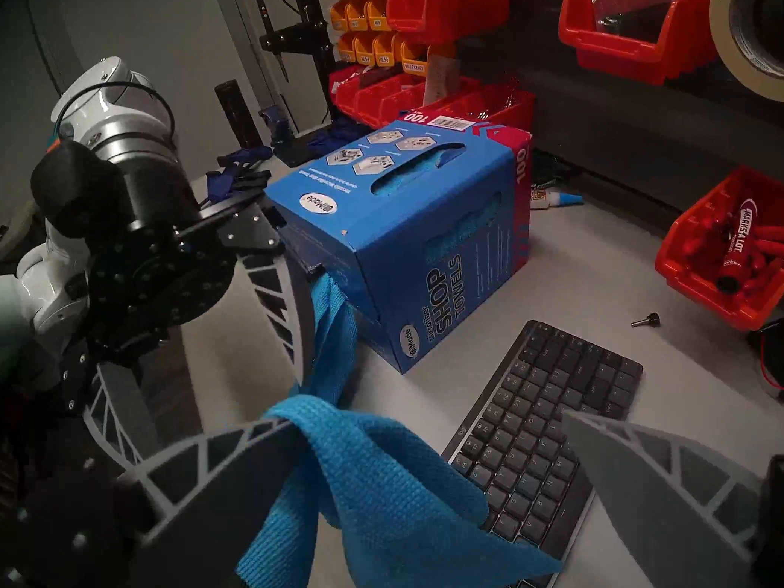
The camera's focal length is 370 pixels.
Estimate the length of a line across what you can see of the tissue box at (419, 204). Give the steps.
True size ≈ 24.2 cm
Opposite edges: (365, 136), (491, 293)
Size in pixels = √((491 − 365)² + (293 − 136)²) = 201 px
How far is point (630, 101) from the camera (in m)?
0.414
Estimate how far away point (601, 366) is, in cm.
36.0
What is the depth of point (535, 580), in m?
0.251
